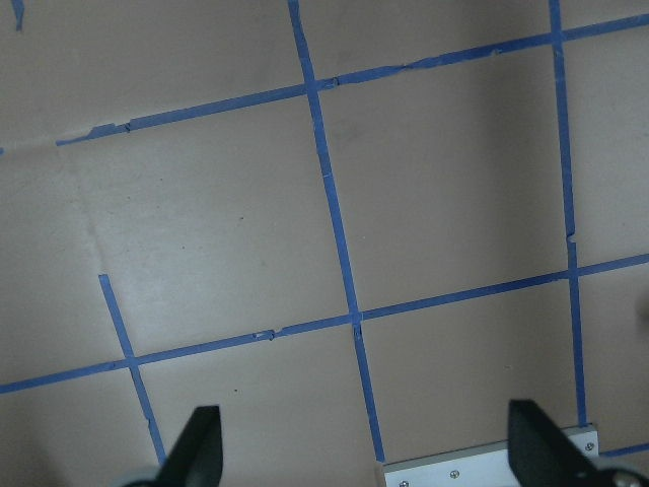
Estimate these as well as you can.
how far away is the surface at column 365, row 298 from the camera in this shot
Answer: Approximately 50.0 cm
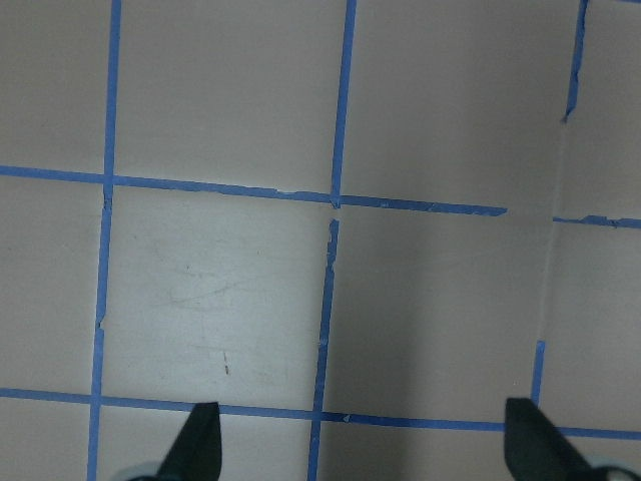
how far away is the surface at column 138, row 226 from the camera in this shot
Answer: Approximately 48.3 cm
